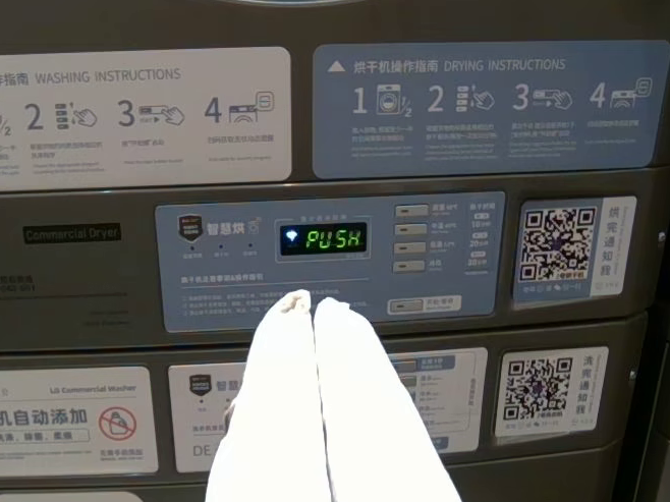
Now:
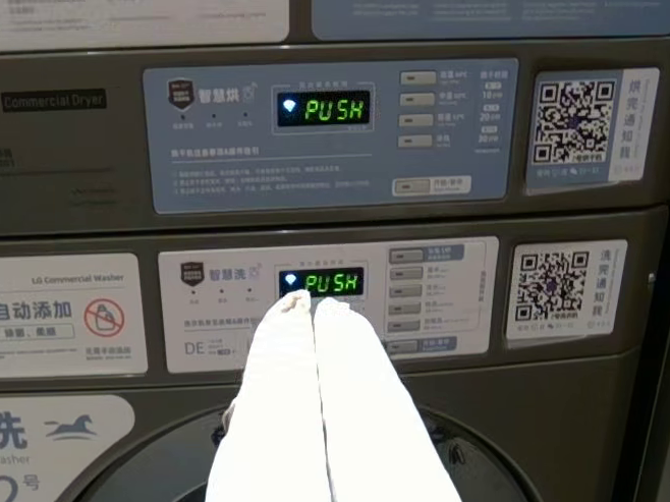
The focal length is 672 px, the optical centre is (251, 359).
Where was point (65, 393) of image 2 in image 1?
[81, 490]
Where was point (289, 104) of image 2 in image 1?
[291, 235]
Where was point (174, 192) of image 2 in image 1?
[184, 314]
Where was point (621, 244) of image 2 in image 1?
[603, 351]
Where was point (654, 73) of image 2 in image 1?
[631, 201]
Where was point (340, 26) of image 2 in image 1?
[339, 167]
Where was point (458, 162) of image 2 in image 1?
[449, 283]
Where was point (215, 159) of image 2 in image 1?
[222, 284]
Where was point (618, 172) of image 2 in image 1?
[599, 288]
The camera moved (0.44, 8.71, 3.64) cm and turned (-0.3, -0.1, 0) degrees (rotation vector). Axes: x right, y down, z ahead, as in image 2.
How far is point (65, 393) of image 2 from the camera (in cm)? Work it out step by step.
Match in image 1: (81, 490)
Lens distortion: small
Corrected for the turn = (81, 490) rotated by (0.3, 0.1, 0) degrees = (82, 486)
Disparity in y = 486 - 393 = 93 px
Pixels from centre = 486 - 359 = 127 px
Depth = (focal length * move down - pixels from centre * move ahead) / disparity = (672 * 8.71 - 127 * 3.64) / 93 = (5853.12 - 462.28) / 93 = 5390.84 / 93 = 58.0 cm
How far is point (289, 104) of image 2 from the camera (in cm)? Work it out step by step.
Match in image 1: (291, 235)
Lens distortion: small
Corrected for the turn = (291, 235) rotated by (0.3, 0.1, 0) degrees = (292, 231)
Disparity in y = 231 - 104 = 127 px
Pixels from centre = 231 - 359 = -128 px
Depth = (focal length * move down - pixels from centre * move ahead) / disparity = (672 * 8.71 - (-128) * 3.64) / 127 = (5853.12 - (-465.92)) / 127 = 6319.04 / 127 = 49.8 cm
